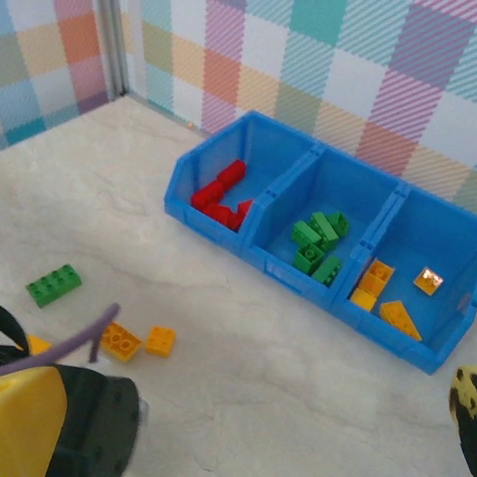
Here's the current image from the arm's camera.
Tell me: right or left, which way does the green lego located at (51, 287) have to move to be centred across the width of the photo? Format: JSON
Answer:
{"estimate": "right"}
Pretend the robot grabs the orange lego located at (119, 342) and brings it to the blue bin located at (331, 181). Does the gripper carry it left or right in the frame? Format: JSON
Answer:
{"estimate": "right"}
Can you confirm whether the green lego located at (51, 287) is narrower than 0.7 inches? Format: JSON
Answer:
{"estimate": false}
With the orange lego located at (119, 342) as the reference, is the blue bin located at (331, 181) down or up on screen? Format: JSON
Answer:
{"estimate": "up"}
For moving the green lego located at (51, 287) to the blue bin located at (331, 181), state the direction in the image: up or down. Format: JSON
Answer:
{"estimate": "up"}
